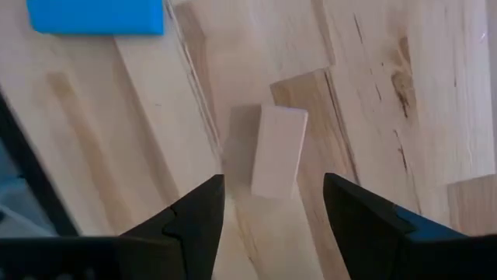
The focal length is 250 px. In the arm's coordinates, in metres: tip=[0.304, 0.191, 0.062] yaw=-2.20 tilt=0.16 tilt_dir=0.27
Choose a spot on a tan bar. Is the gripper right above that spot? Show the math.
Tan bar: at (276, 151)
Spot straight below the gripper: (281, 142)
Offset right in the picture ≈ -0.003 m
Offset up in the picture ≈ -0.006 m
Picture right, in the arm's axes = (cos(yaw), sin(yaw)) = (cos(-2.20), sin(-2.20)) = (-0.589, -0.808)
Picture up, in the arm's axes = (-sin(yaw), cos(yaw)) = (0.808, -0.589)
Move = offset right · picture right + offset up · picture up = -0.003 · (-0.589, -0.808) + (-0.006) · (0.808, -0.589) = (-0.003, 0.006) m
New position = tip + move = (0.304, 0.191) + (-0.003, 0.006) = (0.301, 0.197) m
Length of the move = √((-0.003)² + 0.006²) = 0.007 m
Lined up (within 0.02 m)? 0.007 < 0.02, so yes
